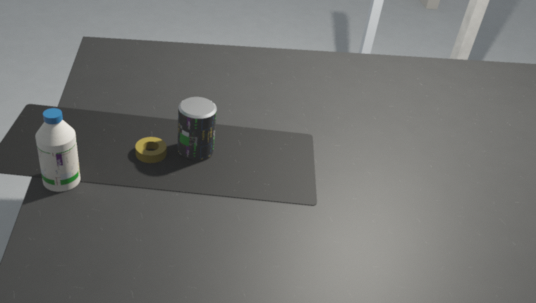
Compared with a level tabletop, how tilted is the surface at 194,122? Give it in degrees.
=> 90
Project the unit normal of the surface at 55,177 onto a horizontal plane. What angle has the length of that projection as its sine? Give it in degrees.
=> 90
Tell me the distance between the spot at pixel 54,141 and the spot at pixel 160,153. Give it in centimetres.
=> 22
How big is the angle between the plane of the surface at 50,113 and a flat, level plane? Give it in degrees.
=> 0
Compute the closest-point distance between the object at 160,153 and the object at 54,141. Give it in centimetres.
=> 12
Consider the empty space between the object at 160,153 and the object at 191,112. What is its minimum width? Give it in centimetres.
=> 2
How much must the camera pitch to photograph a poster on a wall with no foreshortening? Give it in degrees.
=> 37
